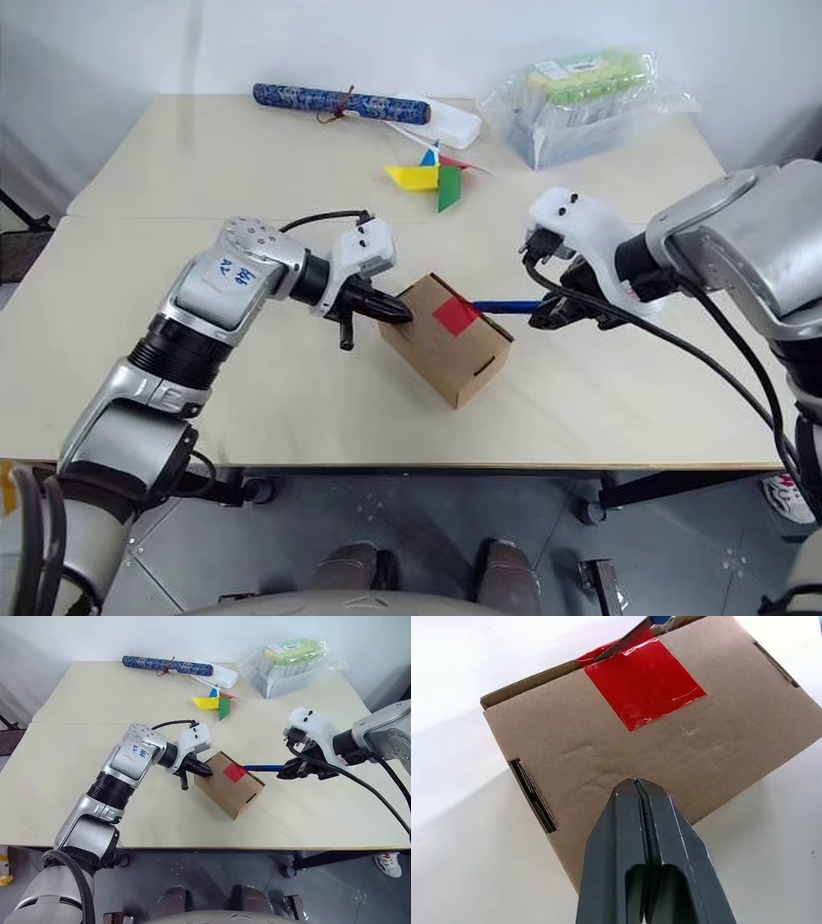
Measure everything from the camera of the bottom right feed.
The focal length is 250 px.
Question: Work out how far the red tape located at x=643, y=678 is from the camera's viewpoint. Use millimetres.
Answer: Looks like 127 millimetres.

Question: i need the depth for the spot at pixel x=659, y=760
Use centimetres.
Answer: 11.1 centimetres from the camera.

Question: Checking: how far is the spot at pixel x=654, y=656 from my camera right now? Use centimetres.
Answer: It's about 13.2 centimetres away.

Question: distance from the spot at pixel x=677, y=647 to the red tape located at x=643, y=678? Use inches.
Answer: The distance is about 1.2 inches.

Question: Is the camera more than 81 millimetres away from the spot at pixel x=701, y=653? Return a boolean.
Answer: true

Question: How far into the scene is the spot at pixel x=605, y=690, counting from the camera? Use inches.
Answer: About 4.8 inches.

